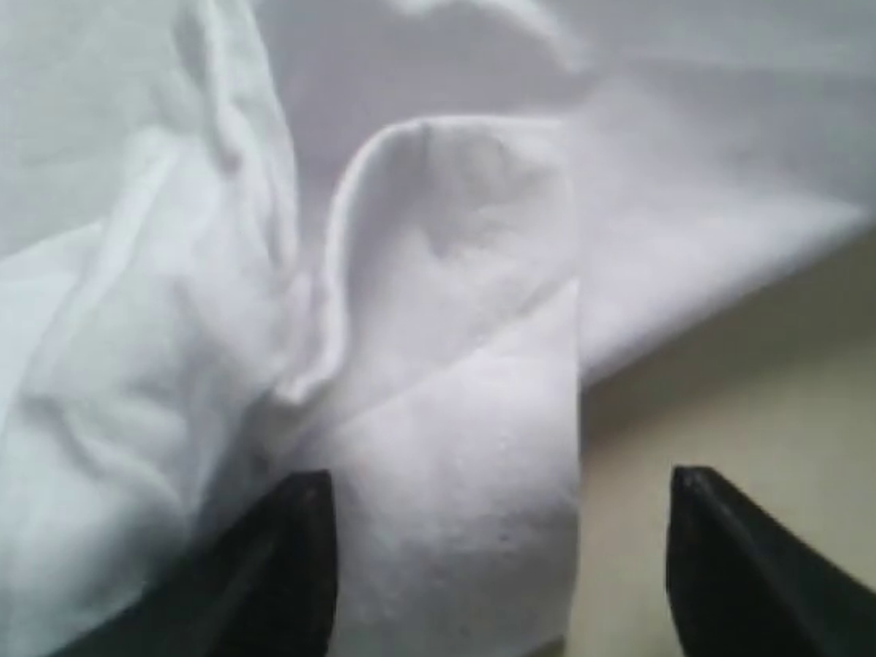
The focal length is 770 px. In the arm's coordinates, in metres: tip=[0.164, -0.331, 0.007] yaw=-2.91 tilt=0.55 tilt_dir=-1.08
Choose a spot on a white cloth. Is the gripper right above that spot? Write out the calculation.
White cloth: at (696, 133)
Where the gripper would land: (503, 525)
Gap right in the image ~ 0.034 m
Gap up in the image ~ 0.072 m
Image right, in the arm's axes = (cos(yaw), sin(yaw)) = (cos(-2.91), sin(-2.91)) = (-0.973, -0.230)
Image up, in the arm's axes = (-sin(yaw), cos(yaw)) = (0.230, -0.973)
Move = gap right * image right + gap up * image up = 0.034 * (-0.973, -0.230) + 0.072 * (0.230, -0.973) = (-0.017, -0.078) m
Goal = tip + move = (0.164, -0.331) + (-0.017, -0.078) = (0.147, -0.409) m
Length of the move = sqrt((-0.017)**2 + (-0.078)**2) = 0.080 m
Lined up (within 0.02 m)? 0.080 >= 0.02, so no
